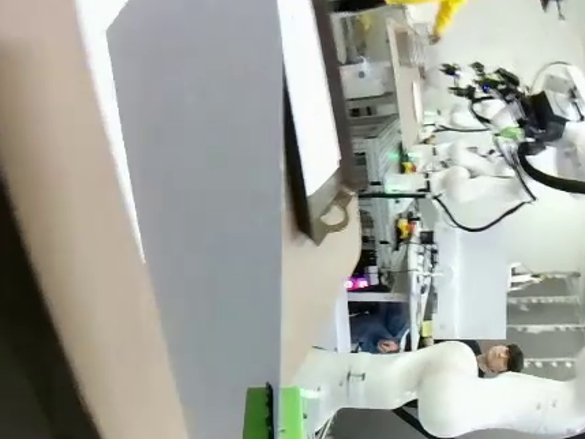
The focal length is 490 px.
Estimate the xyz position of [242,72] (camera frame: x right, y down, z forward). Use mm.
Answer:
(-13, -40, 129)

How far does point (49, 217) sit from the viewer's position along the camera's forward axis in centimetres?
27.9

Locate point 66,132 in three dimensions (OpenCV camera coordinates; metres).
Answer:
(-0.146, -0.059, 0.296)

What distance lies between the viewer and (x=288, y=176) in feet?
2.182

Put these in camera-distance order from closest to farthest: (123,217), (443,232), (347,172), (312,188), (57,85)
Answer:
(57,85)
(123,217)
(312,188)
(347,172)
(443,232)

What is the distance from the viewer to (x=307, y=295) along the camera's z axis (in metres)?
0.731

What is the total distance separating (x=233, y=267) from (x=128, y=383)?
0.242m

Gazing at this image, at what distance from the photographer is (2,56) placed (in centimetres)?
24.5

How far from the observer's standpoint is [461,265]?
245.5cm

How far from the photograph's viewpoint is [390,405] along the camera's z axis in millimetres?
938

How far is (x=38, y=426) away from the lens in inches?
9.73

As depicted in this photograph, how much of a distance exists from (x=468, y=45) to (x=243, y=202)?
5657 millimetres

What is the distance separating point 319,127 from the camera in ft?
2.596

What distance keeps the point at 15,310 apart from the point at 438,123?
448.2 centimetres

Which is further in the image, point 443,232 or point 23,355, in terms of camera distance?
point 443,232

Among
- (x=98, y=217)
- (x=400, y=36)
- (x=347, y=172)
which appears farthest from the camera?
(x=400, y=36)

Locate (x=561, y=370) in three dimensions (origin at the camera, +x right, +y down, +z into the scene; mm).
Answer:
(2835, 1492, 4458)

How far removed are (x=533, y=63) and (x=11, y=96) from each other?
18.646ft

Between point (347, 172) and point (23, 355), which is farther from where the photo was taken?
point (347, 172)

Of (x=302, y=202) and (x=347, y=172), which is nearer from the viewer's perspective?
(x=302, y=202)

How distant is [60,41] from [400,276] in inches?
101.27

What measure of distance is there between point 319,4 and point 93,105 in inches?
23.74

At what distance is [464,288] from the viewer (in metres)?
2.453
